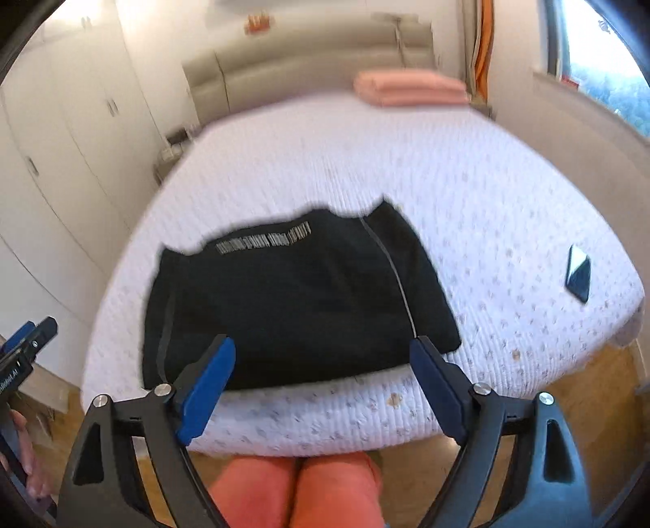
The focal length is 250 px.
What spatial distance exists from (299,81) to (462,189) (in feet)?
4.892

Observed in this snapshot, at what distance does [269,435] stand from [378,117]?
1.275m

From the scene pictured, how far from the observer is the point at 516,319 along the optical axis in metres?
0.348

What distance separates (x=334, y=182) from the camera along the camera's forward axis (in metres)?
0.689

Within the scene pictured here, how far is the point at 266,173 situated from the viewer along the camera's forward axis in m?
0.797

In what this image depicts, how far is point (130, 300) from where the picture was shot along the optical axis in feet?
1.751

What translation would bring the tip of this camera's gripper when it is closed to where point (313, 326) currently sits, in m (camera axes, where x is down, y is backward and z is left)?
(0.041, -0.203, 0.015)

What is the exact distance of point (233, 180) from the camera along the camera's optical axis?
2.666 feet

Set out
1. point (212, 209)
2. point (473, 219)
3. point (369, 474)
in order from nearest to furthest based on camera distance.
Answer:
point (369, 474), point (473, 219), point (212, 209)

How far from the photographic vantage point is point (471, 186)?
0.597 metres

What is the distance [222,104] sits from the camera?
145.9 centimetres

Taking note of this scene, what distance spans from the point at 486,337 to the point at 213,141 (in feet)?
4.991

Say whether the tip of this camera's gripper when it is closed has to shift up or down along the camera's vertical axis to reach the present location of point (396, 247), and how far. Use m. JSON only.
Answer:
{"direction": "up", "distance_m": 0.073}

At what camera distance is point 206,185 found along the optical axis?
0.839 m

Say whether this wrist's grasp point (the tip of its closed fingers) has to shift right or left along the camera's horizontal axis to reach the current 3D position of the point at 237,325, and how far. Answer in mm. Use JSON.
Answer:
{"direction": "left", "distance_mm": 128}

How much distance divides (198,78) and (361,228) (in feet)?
6.234

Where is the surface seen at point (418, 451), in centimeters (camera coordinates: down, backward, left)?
(69.7, -71.6, -36.1)

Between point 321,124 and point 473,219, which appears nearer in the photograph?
point 473,219

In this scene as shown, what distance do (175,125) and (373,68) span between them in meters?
1.752

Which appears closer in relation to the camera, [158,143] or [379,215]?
[379,215]

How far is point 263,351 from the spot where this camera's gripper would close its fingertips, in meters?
0.225

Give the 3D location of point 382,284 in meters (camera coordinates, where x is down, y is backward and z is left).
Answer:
(0.021, -0.359, -0.085)

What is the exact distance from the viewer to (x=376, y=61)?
4.334 ft

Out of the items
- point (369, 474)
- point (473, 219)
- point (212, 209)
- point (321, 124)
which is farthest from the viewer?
point (321, 124)

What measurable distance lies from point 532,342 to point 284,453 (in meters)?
0.465

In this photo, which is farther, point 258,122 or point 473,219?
point 258,122

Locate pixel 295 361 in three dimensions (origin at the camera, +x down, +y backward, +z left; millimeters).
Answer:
(122, -316, 39)
